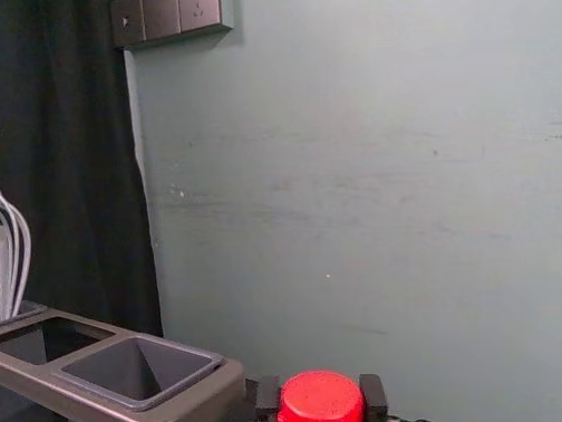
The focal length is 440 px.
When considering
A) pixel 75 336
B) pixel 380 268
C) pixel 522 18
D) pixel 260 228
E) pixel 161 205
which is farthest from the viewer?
pixel 161 205

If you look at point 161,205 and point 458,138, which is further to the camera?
point 161,205

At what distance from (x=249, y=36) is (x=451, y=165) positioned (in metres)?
0.401

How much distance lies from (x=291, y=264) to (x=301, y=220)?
8.6cm

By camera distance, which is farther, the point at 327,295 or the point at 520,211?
the point at 327,295

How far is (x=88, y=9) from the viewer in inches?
33.67

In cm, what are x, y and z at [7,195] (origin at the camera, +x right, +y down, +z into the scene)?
(-49.5, -2.7, 80.0)

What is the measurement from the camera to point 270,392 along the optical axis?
0.465 feet

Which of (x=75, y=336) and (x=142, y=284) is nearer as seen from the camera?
(x=75, y=336)

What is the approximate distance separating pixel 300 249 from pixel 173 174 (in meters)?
0.316

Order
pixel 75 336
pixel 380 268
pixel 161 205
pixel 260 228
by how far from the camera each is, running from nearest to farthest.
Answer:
1. pixel 75 336
2. pixel 380 268
3. pixel 260 228
4. pixel 161 205

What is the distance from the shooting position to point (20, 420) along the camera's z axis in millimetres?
268

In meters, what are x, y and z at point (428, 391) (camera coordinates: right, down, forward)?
(0.241, 0.295, 0.697)

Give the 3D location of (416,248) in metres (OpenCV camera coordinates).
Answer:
(0.208, 0.058, 0.668)

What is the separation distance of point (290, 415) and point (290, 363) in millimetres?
744

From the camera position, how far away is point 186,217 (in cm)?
90.5

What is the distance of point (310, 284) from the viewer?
77.9cm

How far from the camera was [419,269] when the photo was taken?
2.203 feet

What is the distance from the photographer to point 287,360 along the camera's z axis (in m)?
0.836

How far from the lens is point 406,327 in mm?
699

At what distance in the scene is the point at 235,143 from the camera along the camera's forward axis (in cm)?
81.0

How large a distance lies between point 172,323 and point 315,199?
47.6 centimetres

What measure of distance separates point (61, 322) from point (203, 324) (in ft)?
2.266
